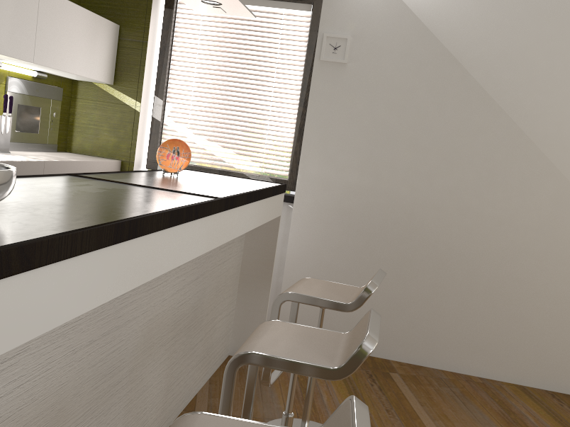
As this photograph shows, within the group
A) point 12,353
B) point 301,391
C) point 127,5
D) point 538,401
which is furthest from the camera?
point 127,5

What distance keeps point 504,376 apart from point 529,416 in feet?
1.81

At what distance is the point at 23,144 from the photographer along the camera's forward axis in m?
4.17

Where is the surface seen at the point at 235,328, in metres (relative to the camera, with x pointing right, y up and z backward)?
(-0.31, -0.73, -3.97)

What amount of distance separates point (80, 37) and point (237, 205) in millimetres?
2111

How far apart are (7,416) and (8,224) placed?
0.55 meters

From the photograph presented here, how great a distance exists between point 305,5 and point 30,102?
2031 millimetres

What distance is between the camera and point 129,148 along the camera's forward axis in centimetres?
467

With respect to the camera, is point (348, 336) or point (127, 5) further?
point (127, 5)

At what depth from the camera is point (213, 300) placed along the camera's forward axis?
11.1 ft

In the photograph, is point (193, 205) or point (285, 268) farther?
point (285, 268)

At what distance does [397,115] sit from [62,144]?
2.47 m

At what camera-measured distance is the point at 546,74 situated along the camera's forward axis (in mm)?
4048

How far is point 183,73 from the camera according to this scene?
15.6ft

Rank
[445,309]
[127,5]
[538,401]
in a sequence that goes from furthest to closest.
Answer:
[127,5]
[445,309]
[538,401]

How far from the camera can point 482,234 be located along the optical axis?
4196 mm

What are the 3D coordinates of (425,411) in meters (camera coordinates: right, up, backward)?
(0.79, -1.12, -3.54)

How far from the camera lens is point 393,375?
4059mm

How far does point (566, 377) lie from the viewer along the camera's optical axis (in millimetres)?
4184

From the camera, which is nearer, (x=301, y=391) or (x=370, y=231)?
(x=301, y=391)

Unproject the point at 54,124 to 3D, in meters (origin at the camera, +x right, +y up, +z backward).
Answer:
(-1.67, 0.64, -4.52)

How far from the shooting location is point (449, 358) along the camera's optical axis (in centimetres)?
430

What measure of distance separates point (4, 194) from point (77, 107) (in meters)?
3.59
